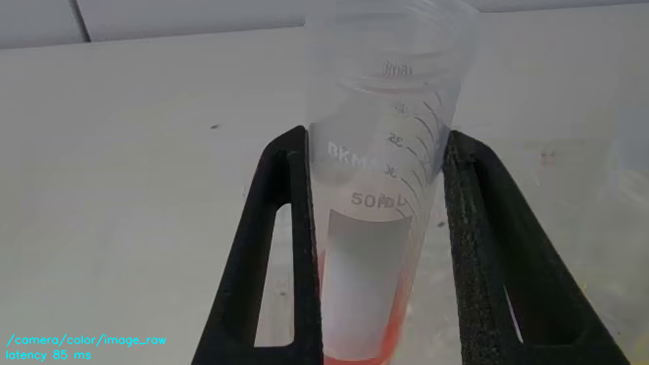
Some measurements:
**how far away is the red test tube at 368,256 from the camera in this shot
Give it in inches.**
5.2

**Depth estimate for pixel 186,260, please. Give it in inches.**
11.1

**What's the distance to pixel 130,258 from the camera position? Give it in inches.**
11.2

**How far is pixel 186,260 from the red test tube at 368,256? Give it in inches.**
6.6

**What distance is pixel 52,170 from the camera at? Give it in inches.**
12.5

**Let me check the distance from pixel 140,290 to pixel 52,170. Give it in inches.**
3.6

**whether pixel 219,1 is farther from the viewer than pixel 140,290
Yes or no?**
Yes

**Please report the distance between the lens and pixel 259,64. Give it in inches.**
14.5

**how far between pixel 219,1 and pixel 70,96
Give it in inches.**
3.9

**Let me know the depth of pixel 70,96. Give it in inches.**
13.8

